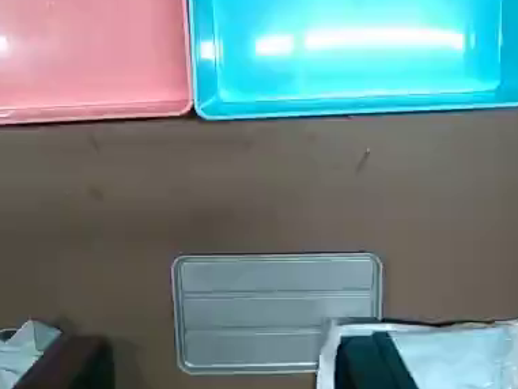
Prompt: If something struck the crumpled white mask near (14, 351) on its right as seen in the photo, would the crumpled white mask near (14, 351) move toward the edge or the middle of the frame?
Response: The edge

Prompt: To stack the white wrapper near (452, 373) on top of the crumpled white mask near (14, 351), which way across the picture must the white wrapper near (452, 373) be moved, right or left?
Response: Left

